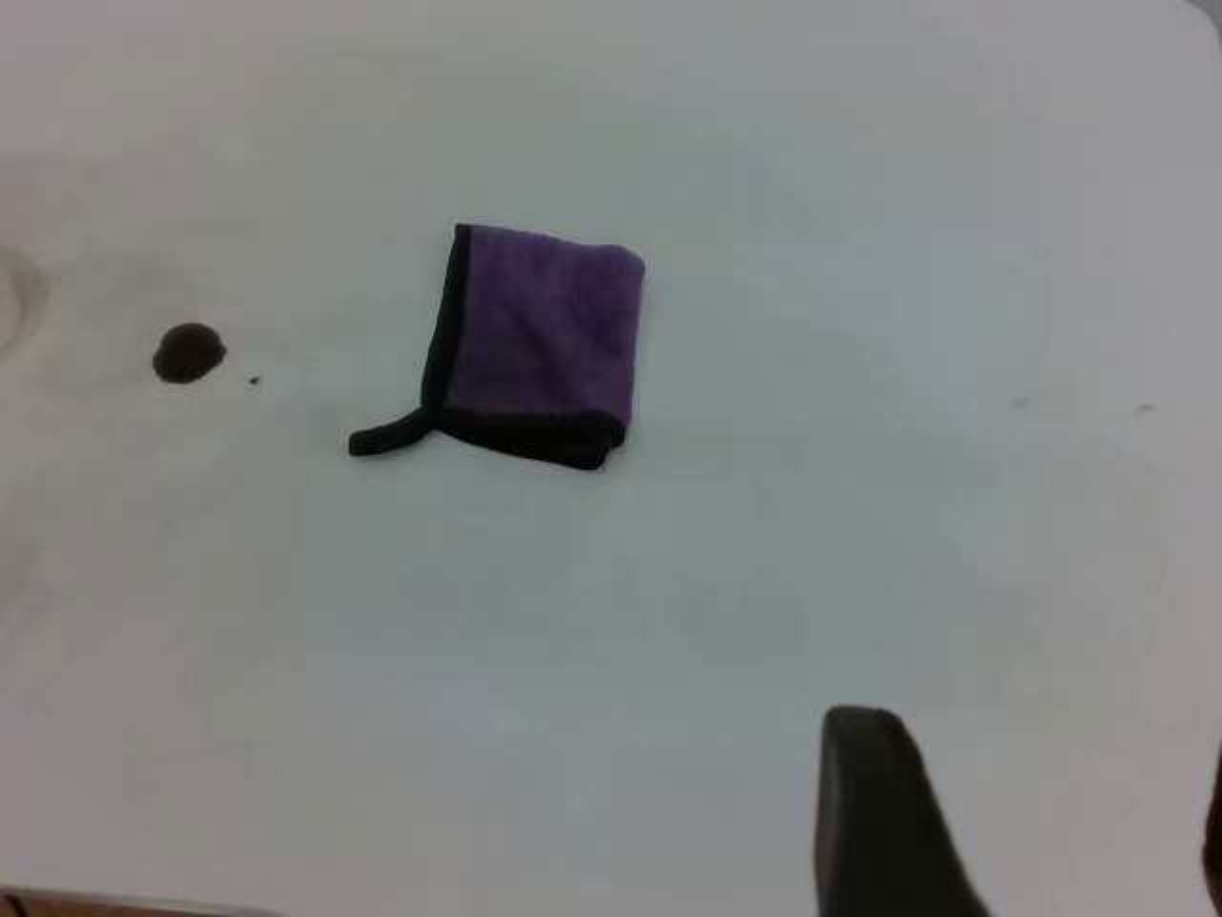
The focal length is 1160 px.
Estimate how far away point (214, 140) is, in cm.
65.3
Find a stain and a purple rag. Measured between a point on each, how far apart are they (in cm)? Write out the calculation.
Stain: pixel (193, 352), depth: about 58.4 cm
Purple rag: pixel (531, 354), depth: about 57.2 cm
Gap in the image plane: about 16.9 cm
Depth gap = 58.4 - 57.2 = 1.2 cm
Straight-line distance = sqrt(gap in the image plane^2 + depth gap^2) = sqrt(16.9^2 + 1.2^2) = 16.9 cm
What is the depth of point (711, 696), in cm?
49.2
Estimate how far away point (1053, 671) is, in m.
0.49
